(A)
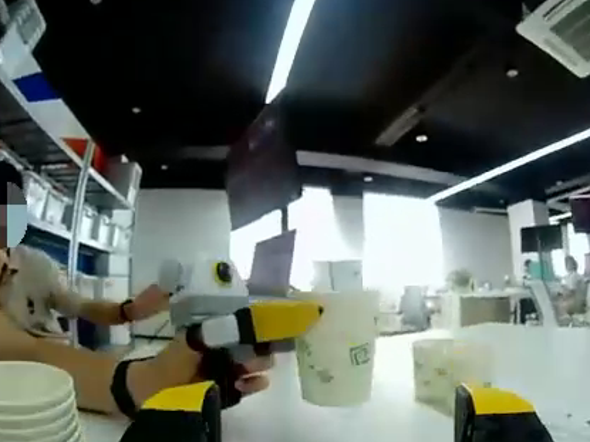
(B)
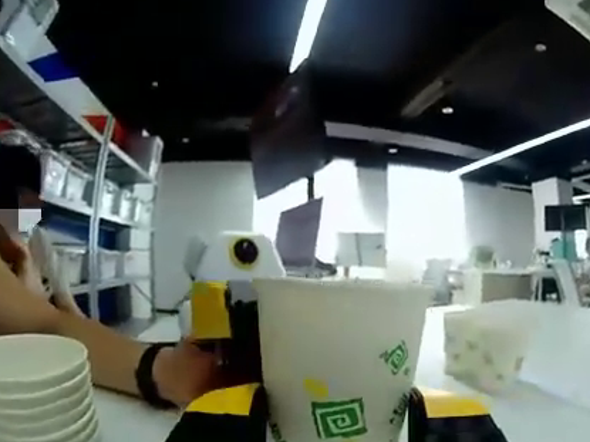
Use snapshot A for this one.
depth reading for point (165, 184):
4.93 metres
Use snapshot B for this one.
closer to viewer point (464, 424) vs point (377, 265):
point (464, 424)
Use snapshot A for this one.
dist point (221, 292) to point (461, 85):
3.35 metres
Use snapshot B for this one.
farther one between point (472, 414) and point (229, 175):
point (229, 175)
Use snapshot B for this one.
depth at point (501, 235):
5.28 metres
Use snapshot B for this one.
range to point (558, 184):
4.53 metres
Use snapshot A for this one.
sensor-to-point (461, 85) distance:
2.65 metres
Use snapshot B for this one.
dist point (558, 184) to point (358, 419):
7.08 metres
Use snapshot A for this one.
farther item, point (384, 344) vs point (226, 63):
point (226, 63)
